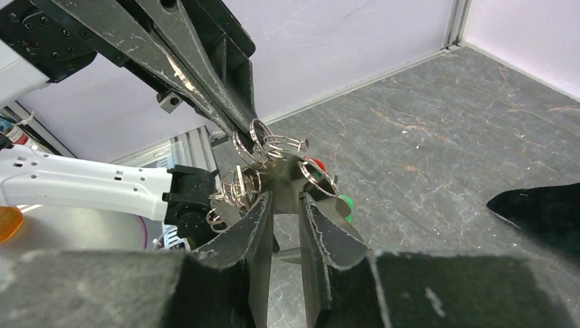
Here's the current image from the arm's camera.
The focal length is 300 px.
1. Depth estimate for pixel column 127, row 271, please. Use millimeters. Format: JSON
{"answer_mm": 32}
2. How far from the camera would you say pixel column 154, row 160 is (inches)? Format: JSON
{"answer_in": 26.9}
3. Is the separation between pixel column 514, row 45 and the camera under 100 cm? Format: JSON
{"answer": true}
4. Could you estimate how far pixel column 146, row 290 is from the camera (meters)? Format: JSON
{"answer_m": 0.031}
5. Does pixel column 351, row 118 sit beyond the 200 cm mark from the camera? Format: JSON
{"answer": false}
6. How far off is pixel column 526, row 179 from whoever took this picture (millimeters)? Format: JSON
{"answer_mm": 484}
